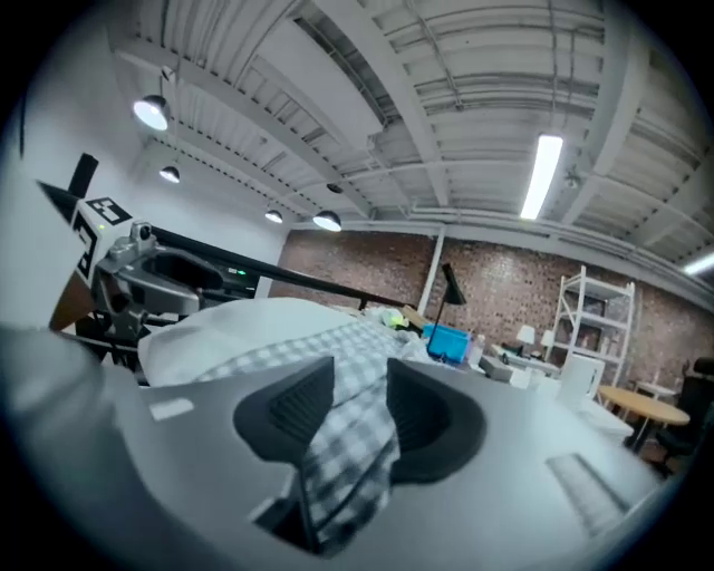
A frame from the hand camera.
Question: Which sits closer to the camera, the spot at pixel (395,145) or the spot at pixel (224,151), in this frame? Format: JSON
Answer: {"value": "spot at pixel (395,145)"}

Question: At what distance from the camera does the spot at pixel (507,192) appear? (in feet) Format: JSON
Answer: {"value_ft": 6.1}

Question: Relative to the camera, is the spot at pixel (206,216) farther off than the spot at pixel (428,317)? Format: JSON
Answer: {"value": true}

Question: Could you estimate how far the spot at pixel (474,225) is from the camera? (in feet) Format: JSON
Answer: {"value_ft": 8.5}

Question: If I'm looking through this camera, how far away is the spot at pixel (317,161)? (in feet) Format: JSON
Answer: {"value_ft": 8.4}

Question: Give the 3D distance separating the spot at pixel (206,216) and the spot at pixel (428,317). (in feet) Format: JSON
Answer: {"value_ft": 20.9}

